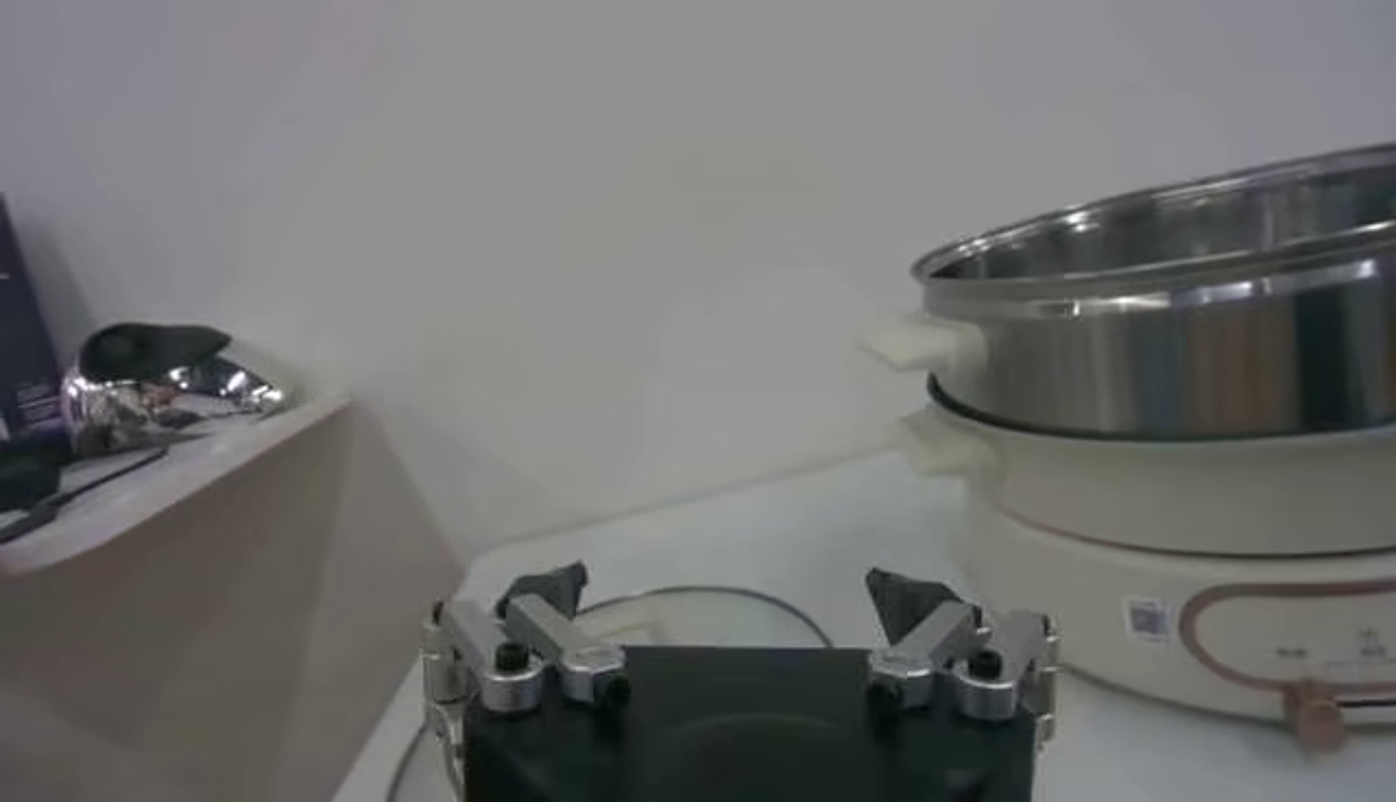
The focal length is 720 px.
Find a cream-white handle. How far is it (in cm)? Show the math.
Location: (932, 443)
Opposite edges: (922, 474), (951, 427)
Size in pixels = sqrt((951 - 922)^2 + (474 - 427)^2) = 55 px
Real size ≈ 3.0 cm
Depth = focal length * real size / size in pixels = 720 * 3.0 / 55 = 39.3 cm
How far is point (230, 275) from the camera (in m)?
0.693
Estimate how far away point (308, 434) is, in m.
0.733
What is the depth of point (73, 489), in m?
0.503
